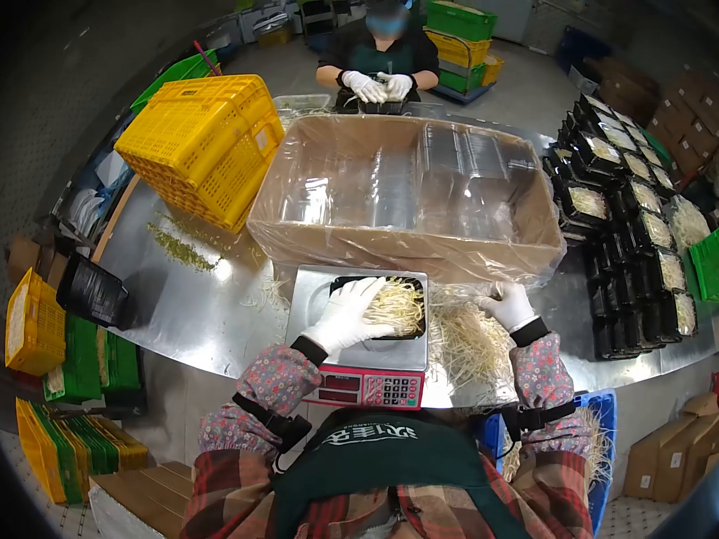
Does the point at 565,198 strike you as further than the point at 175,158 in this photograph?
Yes

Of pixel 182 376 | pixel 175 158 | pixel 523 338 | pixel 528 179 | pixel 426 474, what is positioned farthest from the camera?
pixel 182 376

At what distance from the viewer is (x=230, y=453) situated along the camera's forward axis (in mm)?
254

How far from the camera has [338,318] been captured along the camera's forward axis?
0.46 meters

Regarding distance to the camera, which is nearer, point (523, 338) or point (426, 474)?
point (426, 474)

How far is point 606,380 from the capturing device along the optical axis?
0.53 m

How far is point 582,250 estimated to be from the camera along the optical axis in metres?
0.70

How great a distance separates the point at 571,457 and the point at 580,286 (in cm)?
65.1

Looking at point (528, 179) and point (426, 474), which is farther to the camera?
point (528, 179)

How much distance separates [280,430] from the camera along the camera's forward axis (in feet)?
1.17

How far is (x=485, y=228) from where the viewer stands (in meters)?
0.74

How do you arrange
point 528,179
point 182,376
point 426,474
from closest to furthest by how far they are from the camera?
point 426,474 → point 528,179 → point 182,376

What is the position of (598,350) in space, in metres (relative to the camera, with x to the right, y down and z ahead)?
(0.708, 0.250, 0.571)

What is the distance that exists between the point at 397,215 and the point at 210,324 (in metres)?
0.62

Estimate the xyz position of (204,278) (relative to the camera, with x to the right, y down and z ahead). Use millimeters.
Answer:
(-478, 28, 754)

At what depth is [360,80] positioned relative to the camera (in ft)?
2.56

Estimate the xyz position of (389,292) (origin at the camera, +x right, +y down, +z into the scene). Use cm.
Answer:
(5.5, 4.2, 51.3)

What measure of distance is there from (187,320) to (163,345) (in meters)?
0.13

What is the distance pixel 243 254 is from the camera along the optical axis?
0.77 m

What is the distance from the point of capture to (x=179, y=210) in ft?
2.85

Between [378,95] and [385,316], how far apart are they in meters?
0.71

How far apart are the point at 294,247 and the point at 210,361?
394mm

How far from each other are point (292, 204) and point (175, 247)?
459 millimetres
